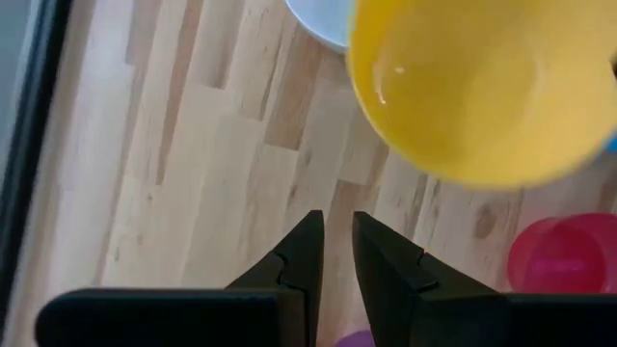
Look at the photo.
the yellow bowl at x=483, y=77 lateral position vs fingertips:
7.8 cm right
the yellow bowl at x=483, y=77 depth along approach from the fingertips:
7.0 cm
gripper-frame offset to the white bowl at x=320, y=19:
0.3 cm left, 9.1 cm up and 19.6 cm forward
